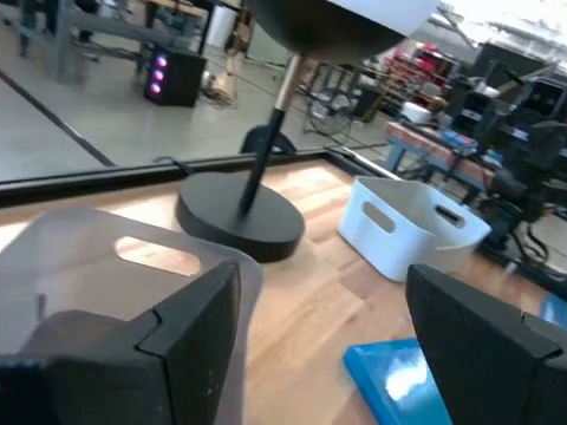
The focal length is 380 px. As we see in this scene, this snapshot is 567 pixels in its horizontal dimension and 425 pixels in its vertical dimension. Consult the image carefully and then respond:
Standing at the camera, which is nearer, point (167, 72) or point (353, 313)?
point (353, 313)

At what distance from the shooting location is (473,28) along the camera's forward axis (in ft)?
12.764

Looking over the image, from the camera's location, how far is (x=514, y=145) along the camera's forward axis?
1.669 ft

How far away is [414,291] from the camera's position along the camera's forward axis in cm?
9.9

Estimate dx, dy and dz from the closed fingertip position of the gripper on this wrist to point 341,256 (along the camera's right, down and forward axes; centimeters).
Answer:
(6.3, 3.8, 39.0)

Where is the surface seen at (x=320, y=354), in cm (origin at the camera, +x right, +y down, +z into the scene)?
(3.3, 12.5, 33.4)

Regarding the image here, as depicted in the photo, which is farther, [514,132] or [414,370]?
[514,132]

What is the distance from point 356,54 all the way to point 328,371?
0.899ft

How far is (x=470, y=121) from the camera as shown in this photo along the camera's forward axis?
0.581 m

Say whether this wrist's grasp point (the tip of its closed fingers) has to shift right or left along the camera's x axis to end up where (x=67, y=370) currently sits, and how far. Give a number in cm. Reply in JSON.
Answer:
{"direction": "left", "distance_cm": 3.6}

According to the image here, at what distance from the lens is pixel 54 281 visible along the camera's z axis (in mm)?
264

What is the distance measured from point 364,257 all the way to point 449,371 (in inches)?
17.40

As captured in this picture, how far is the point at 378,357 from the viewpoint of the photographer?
0.337 metres

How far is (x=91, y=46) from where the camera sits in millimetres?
3770

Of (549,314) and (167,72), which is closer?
(549,314)

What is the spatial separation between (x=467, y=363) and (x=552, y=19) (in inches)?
188.58

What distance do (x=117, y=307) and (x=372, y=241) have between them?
1.037 feet

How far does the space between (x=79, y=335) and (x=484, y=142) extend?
0.553 meters

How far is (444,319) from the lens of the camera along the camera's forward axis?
83mm

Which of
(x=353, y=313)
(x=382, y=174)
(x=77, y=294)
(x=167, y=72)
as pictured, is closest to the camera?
(x=77, y=294)

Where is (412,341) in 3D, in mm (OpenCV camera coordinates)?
(128, 128, 372)

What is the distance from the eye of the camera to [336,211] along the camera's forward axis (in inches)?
24.66

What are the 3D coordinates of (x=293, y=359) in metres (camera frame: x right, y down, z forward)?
(0.009, 0.123, 0.318)

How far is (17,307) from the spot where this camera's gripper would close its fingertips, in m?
0.217

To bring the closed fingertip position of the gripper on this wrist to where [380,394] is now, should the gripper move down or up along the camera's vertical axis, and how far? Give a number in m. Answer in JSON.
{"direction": "down", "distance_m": 0.124}

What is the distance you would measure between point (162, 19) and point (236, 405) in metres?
3.788

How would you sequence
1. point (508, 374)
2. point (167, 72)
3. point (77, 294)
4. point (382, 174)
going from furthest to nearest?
point (167, 72)
point (382, 174)
point (77, 294)
point (508, 374)
